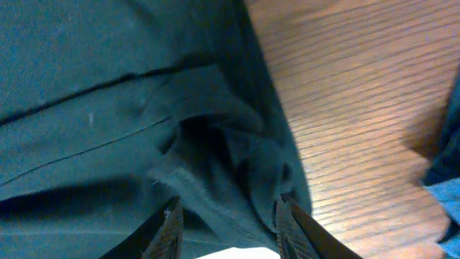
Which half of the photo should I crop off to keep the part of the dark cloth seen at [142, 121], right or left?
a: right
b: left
a
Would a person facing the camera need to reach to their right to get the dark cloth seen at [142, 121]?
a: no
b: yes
b
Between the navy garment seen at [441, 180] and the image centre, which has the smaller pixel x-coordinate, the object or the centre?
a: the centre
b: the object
a
